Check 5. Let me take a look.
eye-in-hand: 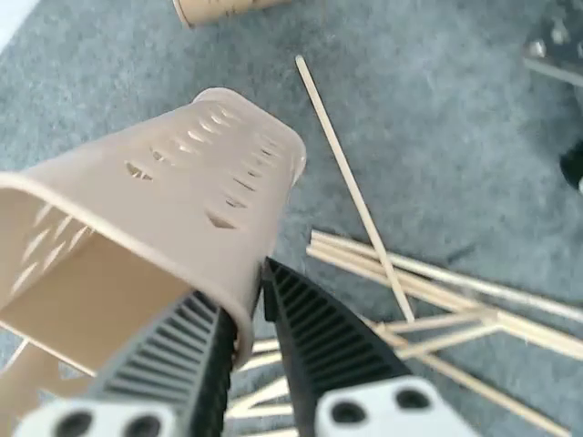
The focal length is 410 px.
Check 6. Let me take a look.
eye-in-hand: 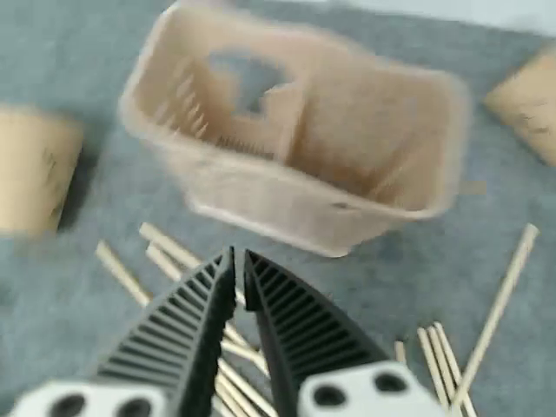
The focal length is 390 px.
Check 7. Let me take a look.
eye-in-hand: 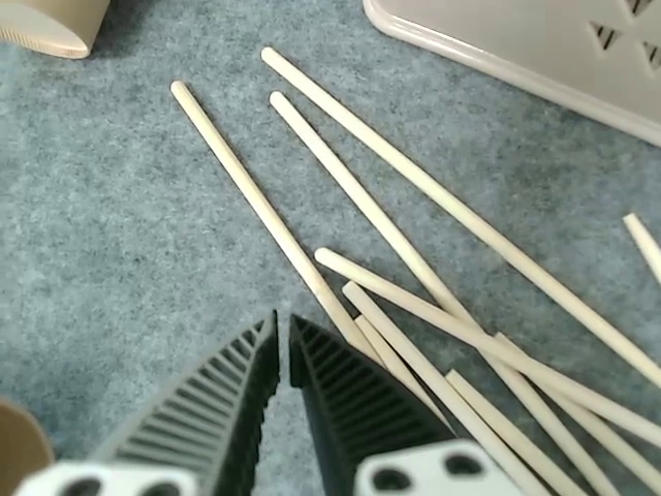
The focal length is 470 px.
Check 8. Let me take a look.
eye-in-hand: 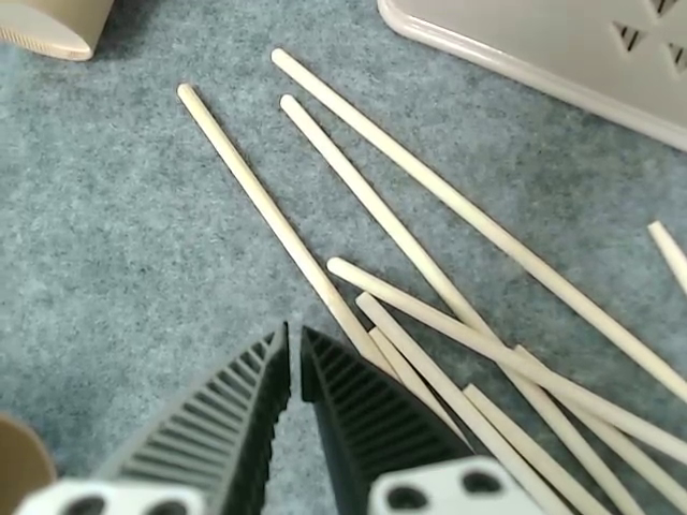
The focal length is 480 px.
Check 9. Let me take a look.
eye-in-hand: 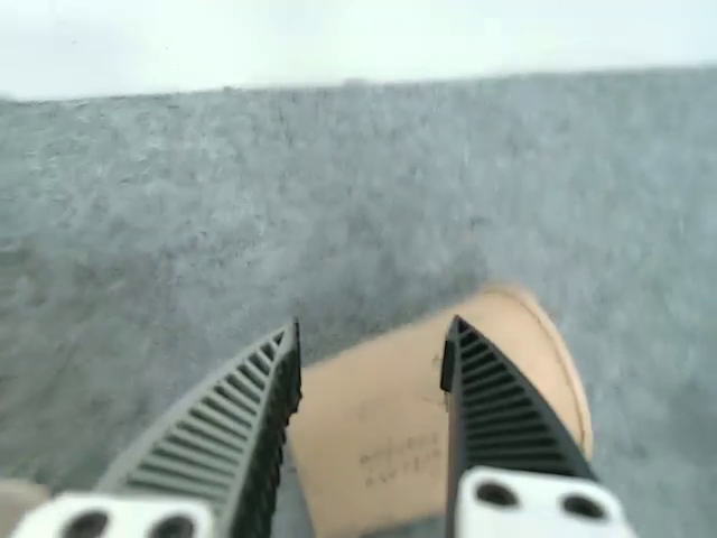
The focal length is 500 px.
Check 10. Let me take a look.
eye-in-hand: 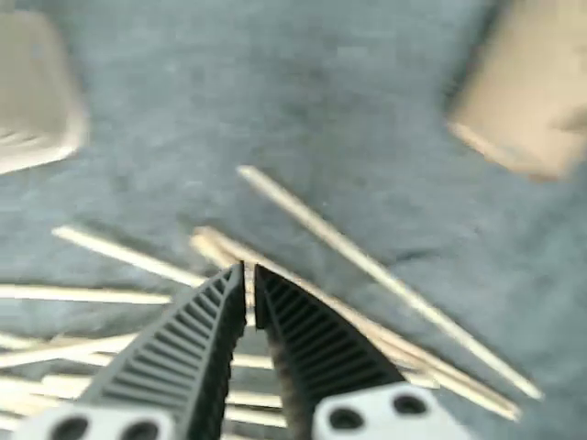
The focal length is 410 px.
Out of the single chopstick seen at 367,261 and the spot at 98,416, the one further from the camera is the single chopstick seen at 367,261.
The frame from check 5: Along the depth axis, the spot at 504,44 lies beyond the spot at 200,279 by 6.4 inches.
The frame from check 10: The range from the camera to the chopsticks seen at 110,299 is 8.5 inches.
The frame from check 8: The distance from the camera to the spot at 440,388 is 6.1 inches.
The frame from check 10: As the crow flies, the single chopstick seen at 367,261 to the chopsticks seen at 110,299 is 5.3 inches.
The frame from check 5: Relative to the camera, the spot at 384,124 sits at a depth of 11.2 inches.
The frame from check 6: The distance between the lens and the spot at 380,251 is 13.1 inches.
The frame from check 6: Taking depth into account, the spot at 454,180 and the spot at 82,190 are 12.8 inches apart.
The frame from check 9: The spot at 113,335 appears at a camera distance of 8.2 inches.
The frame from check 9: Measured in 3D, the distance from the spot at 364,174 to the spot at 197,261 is 3.9 inches.
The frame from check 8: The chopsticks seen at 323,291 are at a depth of 6.4 inches.
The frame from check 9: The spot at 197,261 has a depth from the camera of 9.1 inches.
